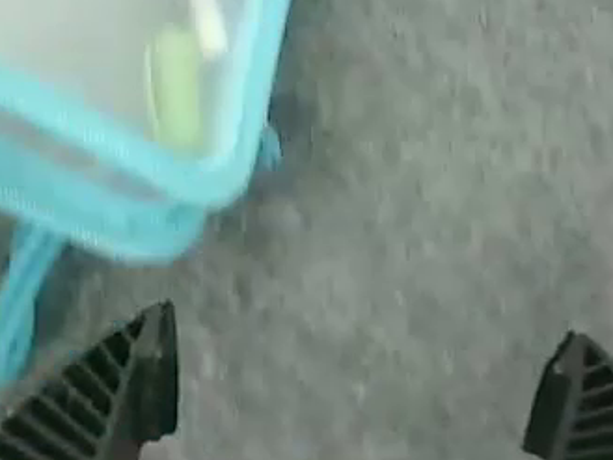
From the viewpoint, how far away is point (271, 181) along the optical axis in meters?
0.31

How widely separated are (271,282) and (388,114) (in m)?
0.08

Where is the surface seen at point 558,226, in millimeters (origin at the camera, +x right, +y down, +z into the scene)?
(99, -2, 339)

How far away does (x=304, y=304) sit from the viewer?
0.31 m

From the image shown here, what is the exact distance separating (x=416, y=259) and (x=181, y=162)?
0.14 metres

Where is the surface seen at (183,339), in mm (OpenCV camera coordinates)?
(-44, 39, 297)

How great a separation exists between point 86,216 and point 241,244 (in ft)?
0.31

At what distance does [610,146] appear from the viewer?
1.149 ft

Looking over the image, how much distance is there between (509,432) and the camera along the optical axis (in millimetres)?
321

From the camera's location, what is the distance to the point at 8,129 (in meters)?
0.21

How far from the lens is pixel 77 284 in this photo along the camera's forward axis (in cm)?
29.1

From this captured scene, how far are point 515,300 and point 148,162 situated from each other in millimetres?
178

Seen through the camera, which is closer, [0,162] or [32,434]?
[32,434]

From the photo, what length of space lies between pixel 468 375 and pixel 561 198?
8.1 centimetres

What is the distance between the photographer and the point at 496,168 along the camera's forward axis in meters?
0.34

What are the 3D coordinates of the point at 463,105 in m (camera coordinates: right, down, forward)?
(0.062, -0.050, 0.337)

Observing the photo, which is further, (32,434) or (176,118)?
(176,118)

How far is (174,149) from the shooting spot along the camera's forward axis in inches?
8.28

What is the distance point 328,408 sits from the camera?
0.30 m

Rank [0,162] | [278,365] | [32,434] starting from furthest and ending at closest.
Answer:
[278,365], [0,162], [32,434]

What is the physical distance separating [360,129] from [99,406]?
0.23m

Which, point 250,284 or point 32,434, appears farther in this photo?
point 250,284

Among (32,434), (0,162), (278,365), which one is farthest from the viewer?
(278,365)
